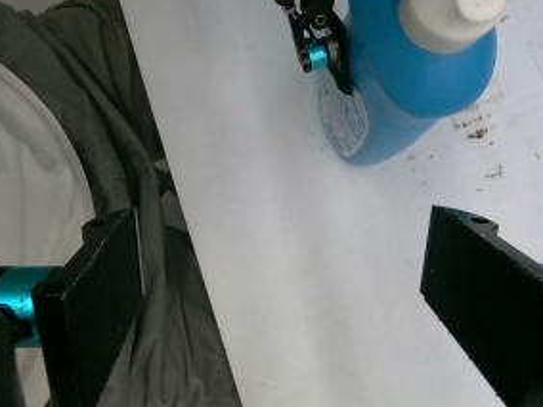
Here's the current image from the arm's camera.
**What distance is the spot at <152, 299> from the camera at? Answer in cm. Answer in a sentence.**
From the look of it, the spot at <152, 299> is 35.1 cm from the camera.

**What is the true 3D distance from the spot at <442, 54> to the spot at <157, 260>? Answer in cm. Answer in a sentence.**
The Euclidean distance from the spot at <442, 54> to the spot at <157, 260> measures 27.3 cm.

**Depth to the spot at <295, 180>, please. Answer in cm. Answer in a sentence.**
The camera depth at the spot at <295, 180> is 33.5 cm.

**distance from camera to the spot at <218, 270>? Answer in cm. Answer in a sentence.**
The depth of the spot at <218, 270> is 32.9 cm.

